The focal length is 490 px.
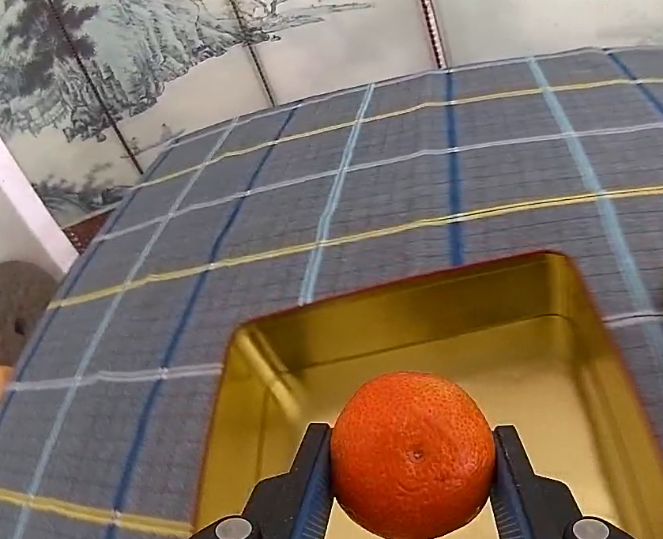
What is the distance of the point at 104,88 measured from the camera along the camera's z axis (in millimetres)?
1231

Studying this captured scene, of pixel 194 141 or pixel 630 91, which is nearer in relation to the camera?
pixel 630 91

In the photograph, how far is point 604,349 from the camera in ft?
0.564

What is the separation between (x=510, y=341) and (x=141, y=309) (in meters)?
0.308

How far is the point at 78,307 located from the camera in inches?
17.91

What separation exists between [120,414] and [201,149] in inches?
17.00

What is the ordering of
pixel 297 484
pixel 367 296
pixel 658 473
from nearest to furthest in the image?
pixel 297 484, pixel 658 473, pixel 367 296

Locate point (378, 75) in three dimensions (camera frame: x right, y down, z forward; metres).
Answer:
(0.090, -0.416, 0.979)

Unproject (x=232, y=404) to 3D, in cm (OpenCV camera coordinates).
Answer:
(-5.1, 6.6, 23.4)

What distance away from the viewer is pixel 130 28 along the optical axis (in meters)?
1.103

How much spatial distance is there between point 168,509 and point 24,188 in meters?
1.688

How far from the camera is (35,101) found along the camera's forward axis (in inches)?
50.09

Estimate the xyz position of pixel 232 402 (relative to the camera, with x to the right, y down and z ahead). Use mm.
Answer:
(-51, 65, 234)

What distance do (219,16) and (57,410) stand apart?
3.374ft

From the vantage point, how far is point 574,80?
458mm

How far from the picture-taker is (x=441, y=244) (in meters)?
0.323

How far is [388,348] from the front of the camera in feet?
0.866

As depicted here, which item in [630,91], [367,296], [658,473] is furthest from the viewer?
[630,91]

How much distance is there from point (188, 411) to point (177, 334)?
78 mm

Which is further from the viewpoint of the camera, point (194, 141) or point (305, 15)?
point (305, 15)

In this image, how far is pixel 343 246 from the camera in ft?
1.180

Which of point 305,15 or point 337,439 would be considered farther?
point 305,15

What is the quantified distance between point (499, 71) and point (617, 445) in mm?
488
